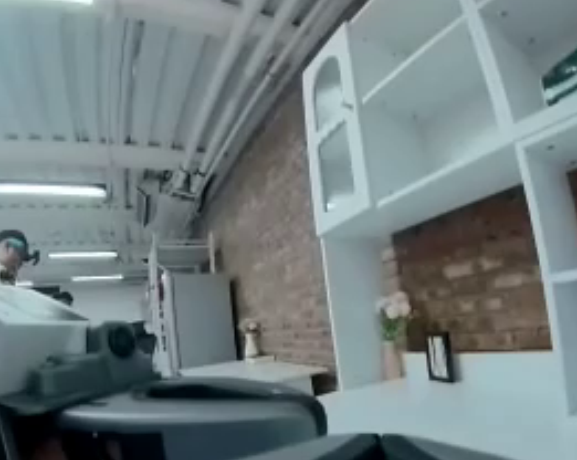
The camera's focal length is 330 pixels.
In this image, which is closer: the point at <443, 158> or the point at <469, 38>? The point at <469, 38>.
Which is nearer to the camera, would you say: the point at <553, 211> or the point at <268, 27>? The point at <553, 211>.
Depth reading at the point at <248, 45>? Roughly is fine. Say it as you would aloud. Two hundred four centimetres.
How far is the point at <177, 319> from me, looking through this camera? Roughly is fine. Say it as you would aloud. Two hundred eighty-two centimetres.
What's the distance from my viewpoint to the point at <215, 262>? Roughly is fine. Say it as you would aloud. Three hundred eighty centimetres.
